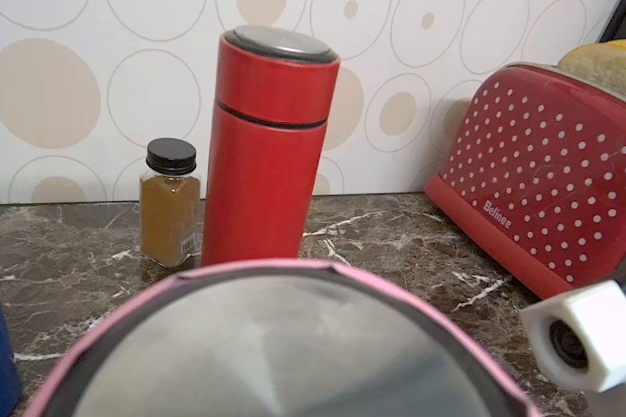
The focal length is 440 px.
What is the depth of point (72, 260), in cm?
41.1
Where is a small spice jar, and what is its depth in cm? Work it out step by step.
Location: (167, 183)
Edges: (167, 266), (171, 138)
Span in pixels = √((171 - 167)² + (266 - 138)²) = 128 px
Actual span ≈ 11.2 cm
Distance = focal length · actual span / span in pixels = 440 · 11.2 / 128 = 38.5 cm
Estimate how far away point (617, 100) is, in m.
0.407
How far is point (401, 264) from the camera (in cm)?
49.8
